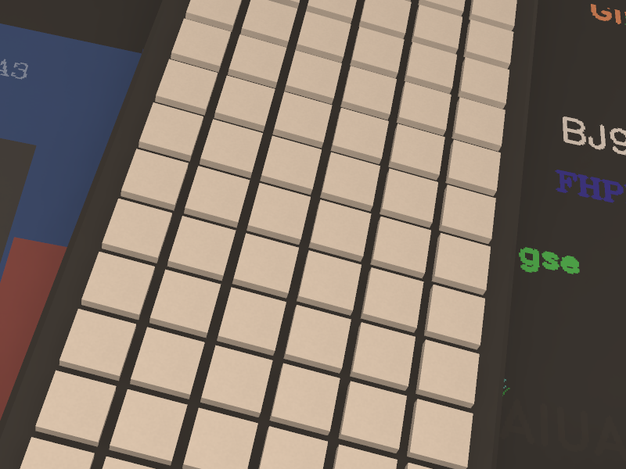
measured depth of point (456, 25): 38.1 cm
range point (311, 416) to point (548, 467): 7.5 cm
point (311, 416)-to-point (357, 112) depth gap: 6.6 cm
point (280, 94) depth from viewpoint: 35.1 cm
